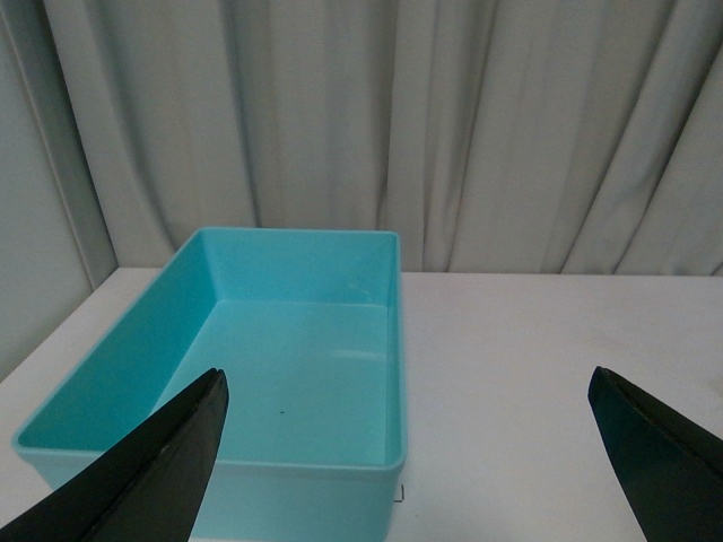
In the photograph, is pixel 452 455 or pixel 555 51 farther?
pixel 555 51

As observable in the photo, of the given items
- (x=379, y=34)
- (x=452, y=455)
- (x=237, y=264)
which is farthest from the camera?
(x=237, y=264)

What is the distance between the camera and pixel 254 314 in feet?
1.809

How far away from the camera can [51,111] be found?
1.654 feet

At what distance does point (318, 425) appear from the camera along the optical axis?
1.304 ft

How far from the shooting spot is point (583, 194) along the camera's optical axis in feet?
1.870

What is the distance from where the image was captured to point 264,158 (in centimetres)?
54.0

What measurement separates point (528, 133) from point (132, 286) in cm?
54.3

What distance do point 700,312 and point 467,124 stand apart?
15.68 inches

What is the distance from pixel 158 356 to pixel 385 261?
0.879ft

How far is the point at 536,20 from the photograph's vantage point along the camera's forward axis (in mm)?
448

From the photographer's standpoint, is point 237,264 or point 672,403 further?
point 237,264

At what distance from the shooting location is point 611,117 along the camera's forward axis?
0.524m

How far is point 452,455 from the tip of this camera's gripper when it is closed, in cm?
31.2

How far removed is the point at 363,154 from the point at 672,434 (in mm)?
486

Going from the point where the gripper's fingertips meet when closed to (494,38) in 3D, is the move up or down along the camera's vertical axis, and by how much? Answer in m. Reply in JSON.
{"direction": "up", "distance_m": 0.262}

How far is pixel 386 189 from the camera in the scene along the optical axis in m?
0.554

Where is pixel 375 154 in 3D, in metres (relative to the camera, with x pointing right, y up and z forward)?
(0.017, 0.146, 0.533)

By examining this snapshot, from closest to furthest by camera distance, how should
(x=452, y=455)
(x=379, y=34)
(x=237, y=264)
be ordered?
1. (x=452, y=455)
2. (x=379, y=34)
3. (x=237, y=264)

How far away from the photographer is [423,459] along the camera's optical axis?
375mm

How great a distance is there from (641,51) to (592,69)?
5.4cm

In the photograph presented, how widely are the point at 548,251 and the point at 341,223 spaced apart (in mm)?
282

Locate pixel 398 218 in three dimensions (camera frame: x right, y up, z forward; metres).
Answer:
(0.046, 0.073, 0.562)

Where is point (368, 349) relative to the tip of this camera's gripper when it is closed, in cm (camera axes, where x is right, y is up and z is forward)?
(0.0, -5.7, 39.3)

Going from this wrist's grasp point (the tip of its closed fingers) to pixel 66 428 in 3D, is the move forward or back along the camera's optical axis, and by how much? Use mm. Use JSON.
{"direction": "forward", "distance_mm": 198}

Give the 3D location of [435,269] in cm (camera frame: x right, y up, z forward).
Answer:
(10.2, 1.1, 61.7)
